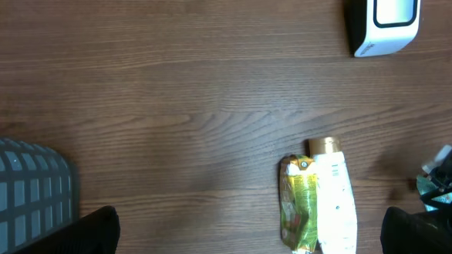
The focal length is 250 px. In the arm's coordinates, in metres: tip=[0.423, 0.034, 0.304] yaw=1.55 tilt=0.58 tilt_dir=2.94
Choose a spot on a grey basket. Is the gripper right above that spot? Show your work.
Grey basket: pixel (38, 188)
Spot straight below the gripper: (223, 174)
Offset right in the picture: about -0.211 m
Offset up in the picture: about -0.011 m
Picture right, in the arm's axes = (cos(yaw), sin(yaw)) = (cos(1.55), sin(1.55)) = (0.021, 1.000)
Picture up, in the arm's axes = (-sin(yaw), cos(yaw)) = (-1.000, 0.021)
Move = offset right * picture right + offset up * picture up = -0.211 * (0.021, 1.000) + (-0.011) * (-1.000, 0.021) = (0.007, -0.211) m
Goal = tip + move = (0.423, 0.034) + (0.007, -0.211) = (0.430, -0.177) m
Distance to move = sqrt(0.007^2 + (-0.211)^2) = 0.211 m
Lined up (within 0.02 m)? 0.211 >= 0.02, so no
